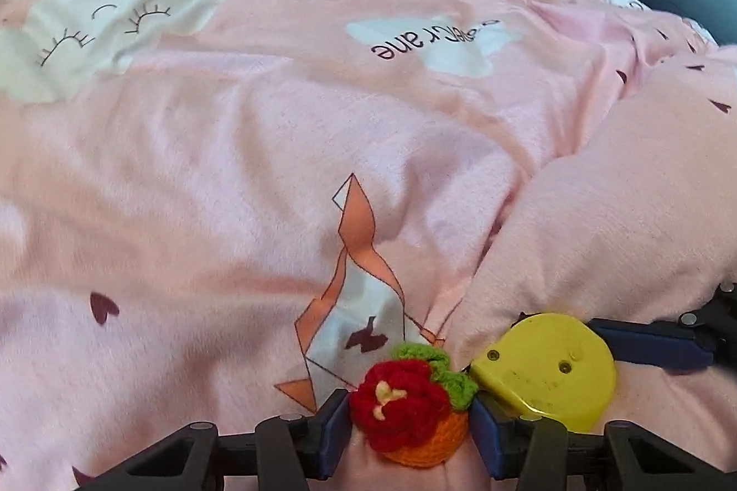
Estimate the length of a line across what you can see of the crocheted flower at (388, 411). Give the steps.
Real size ≈ 2.7 cm
Edges: (362, 431), (431, 380)
Size in the image = √((431 − 362)² + (431 − 380)²) = 86 px
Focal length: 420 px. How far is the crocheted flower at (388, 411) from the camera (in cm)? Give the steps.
Distance from the camera = focal length × real size / size in the image = 420 × 2.7 / 86 = 13.2 cm
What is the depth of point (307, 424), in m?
0.103
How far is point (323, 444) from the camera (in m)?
0.099
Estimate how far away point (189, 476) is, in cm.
6.7
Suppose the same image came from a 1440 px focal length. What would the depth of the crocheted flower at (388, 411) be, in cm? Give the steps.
Distance from the camera = focal length × real size / size in the image = 1440 × 2.7 / 86 = 45.2 cm
